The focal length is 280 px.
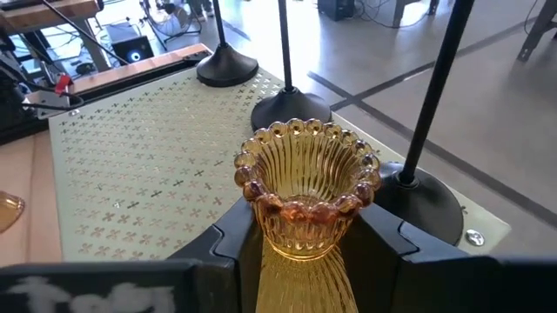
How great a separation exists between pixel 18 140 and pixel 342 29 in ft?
10.438

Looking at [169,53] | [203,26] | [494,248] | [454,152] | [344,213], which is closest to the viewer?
[344,213]

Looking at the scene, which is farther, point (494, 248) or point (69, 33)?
point (69, 33)

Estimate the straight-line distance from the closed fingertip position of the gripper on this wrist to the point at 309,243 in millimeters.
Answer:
32

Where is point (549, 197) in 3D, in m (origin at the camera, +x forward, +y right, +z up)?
(1.305, 1.268, -0.198)

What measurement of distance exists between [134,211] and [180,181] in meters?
0.035

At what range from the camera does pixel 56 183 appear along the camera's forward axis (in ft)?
0.688

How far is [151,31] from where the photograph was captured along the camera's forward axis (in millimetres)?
2924

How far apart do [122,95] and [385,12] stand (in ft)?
11.224

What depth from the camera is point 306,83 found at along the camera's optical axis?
2284 mm

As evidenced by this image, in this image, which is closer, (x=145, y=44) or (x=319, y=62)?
(x=145, y=44)

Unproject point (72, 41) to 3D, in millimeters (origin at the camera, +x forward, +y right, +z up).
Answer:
(2632, -1923, 1073)

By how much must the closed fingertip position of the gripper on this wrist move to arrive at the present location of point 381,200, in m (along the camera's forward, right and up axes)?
(0.042, 0.045, -0.006)

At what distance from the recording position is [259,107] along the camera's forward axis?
0.239 m

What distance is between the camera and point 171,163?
216mm

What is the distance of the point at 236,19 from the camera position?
3.675 metres

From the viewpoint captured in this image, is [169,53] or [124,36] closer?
[169,53]

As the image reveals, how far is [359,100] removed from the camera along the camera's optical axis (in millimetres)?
2041

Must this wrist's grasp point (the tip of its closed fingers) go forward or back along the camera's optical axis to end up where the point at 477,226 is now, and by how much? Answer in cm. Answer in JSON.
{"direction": "forward", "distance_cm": 4.6}

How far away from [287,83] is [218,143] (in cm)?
7.3

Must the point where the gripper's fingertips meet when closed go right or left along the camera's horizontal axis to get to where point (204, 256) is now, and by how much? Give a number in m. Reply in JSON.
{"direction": "left", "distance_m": 0.026}

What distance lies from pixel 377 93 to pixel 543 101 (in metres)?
1.051

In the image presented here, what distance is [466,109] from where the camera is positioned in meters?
1.853

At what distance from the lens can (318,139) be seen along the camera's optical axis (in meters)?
0.089

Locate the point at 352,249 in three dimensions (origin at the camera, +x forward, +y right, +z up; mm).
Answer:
(86, 23, -29)

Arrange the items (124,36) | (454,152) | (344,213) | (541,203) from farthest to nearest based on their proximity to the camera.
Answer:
1. (124,36)
2. (454,152)
3. (541,203)
4. (344,213)

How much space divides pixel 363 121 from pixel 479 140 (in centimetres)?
66.3
